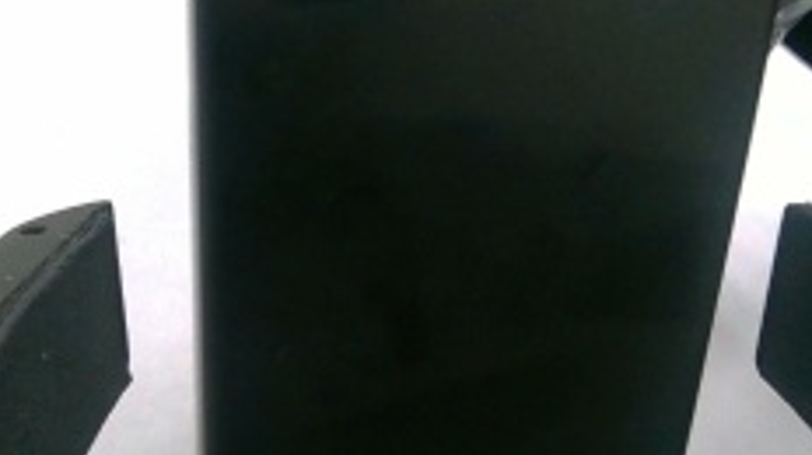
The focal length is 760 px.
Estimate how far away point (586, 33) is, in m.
0.099
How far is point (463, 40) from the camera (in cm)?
10.0
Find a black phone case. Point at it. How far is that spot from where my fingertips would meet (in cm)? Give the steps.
Where the fingertips would meet: at (431, 244), depth: about 11.2 cm
Black phone case: at (481, 78), depth: about 10.1 cm
Ahead = object depth - fingertip depth = 10.1 - 11.2 = -1.1 cm
Right of the fingertips: about 0.6 cm
Down from the fingertips: about -2.2 cm
Straight-line distance = sqrt(ahead^2 + right^2 + down^2) = sqrt((-1.1)^2 + 0.6^2 + (-2.2)^2) = 2.5 cm
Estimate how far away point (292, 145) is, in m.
0.103
